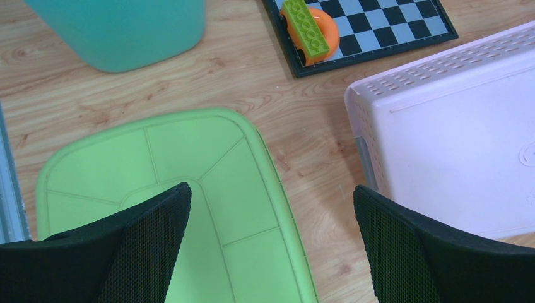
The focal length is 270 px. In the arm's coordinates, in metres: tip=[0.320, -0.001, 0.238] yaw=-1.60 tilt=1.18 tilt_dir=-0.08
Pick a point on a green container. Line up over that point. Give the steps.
Green container: at (242, 263)
Spot straight below the gripper: (254, 212)
Error right in the image ≈ -0.010 m
Error up in the image ≈ -0.050 m
Image right, in the arm's axes = (cos(yaw), sin(yaw)) = (cos(-1.60), sin(-1.60)) = (-0.029, -1.000)
Image up, in the arm's axes = (-sin(yaw), cos(yaw)) = (1.000, -0.029)
Move = error right × image right + error up × image up = -0.010 × (-0.029, -1.000) + (-0.050) × (1.000, -0.029) = (-0.050, 0.011) m
Goal = tip + move = (0.320, -0.001) + (-0.050, 0.011) = (0.270, 0.010) m
Distance to move = √((-0.050)² + 0.011²) = 0.051 m
Lined up to begin with (within 0.02 m)? 0.051 ≥ 0.02, so no
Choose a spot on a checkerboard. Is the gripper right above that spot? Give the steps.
Checkerboard: at (387, 28)
Spot straight below the gripper: (254, 212)
Error right in the image ≈ 0.216 m
Error up in the image ≈ 0.315 m
Image right, in the arm's axes = (cos(yaw), sin(yaw)) = (cos(-1.60), sin(-1.60)) = (-0.029, -1.000)
Image up, in the arm's axes = (-sin(yaw), cos(yaw)) = (1.000, -0.029)
Move = error right × image right + error up × image up = 0.216 × (-0.029, -1.000) + 0.315 × (1.000, -0.029) = (0.309, -0.225) m
Goal = tip + move = (0.320, -0.001) + (0.309, -0.225) = (0.629, -0.226) m
Distance to move = √(0.309² + (-0.225)²) = 0.382 m
Lined up (within 0.02 m)? 0.382 ≥ 0.02, so no
